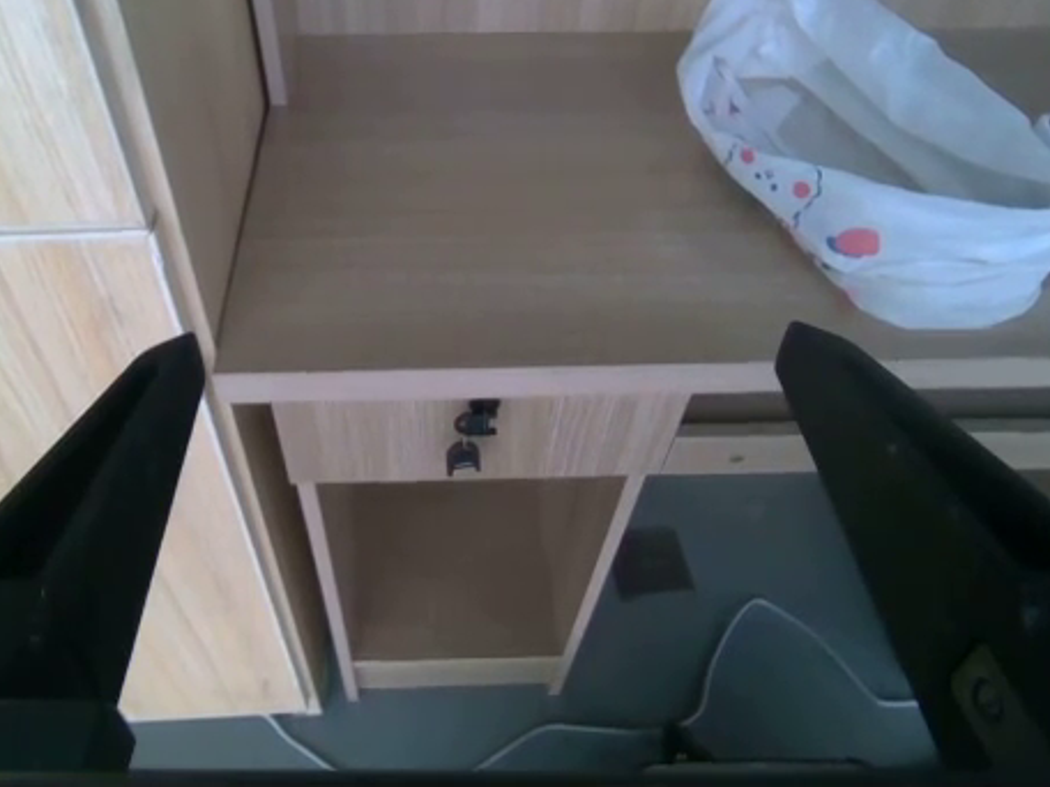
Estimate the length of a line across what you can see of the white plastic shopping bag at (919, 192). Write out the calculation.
Actual size ≈ 33.0 cm
Opposite edges: (703, 18), (1040, 290)
Size in pixels = √((1040 - 703)² + (290 - 18)²) = 433 px
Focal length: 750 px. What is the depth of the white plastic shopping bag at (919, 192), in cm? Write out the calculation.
Depth = focal length × actual size / size in pixels = 750 × 33.0 / 433 = 57.2 cm
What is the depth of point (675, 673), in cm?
106.1
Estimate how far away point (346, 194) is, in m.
0.601
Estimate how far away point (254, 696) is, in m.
0.923
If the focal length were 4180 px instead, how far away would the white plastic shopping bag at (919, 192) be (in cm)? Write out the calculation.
Depth = focal length × actual size / size in pixels = 4180 × 33.0 / 433 = 318.6 cm
